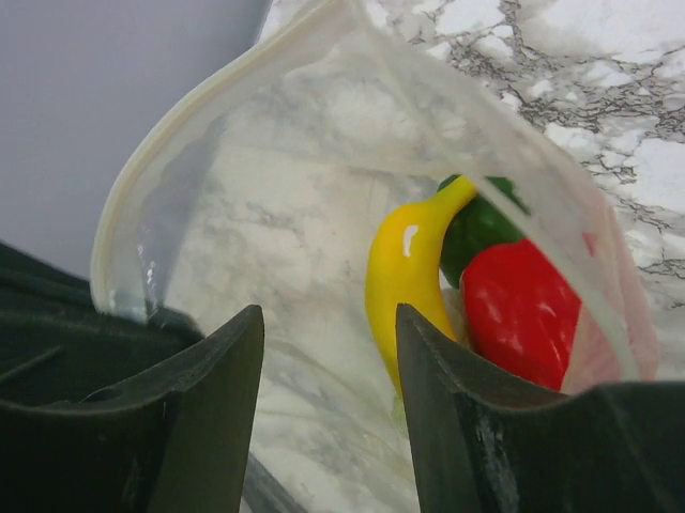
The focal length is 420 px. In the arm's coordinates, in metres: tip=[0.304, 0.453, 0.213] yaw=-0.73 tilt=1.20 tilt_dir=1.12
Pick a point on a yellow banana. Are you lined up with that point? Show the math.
Yellow banana: pixel (402, 271)
Spot straight below the gripper: (381, 320)
Gap right in the picture: about 0.012 m
Gap up in the picture: about 0.020 m
Picture right, in the arm's axes = (cos(yaw), sin(yaw)) = (cos(-0.73), sin(-0.73)) = (0.745, -0.667)
Picture up, in the arm's axes = (-sin(yaw), cos(yaw)) = (0.667, 0.745)
Move = gap right * picture right + gap up * picture up = 0.012 * (0.745, -0.667) + 0.020 * (0.667, 0.745) = (0.022, 0.007) m
Target = tip + move = (0.304, 0.453) + (0.022, 0.007) = (0.326, 0.460) m
Length of the move = sqrt(0.022^2 + 0.007^2) = 0.023 m
Lined up (within 0.02 m)? 0.023 >= 0.02, so no
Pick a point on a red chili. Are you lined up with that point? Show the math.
Red chili: pixel (521, 307)
Spot straight below the gripper: (381, 320)
Gap right in the picture: about 0.051 m
Gap up in the picture: about 0.004 m
Picture right, in the arm's axes = (cos(yaw), sin(yaw)) = (cos(-0.73), sin(-0.73)) = (0.745, -0.667)
Picture up, in the arm's axes = (-sin(yaw), cos(yaw)) = (0.667, 0.745)
Move = gap right * picture right + gap up * picture up = 0.051 * (0.745, -0.667) + 0.004 * (0.667, 0.745) = (0.041, -0.031) m
Target = tip + move = (0.304, 0.453) + (0.041, -0.031) = (0.345, 0.422) m
Length of the move = sqrt(0.041^2 + (-0.031)^2) = 0.051 m
Lined up (within 0.02 m)? 0.051 >= 0.02, so no
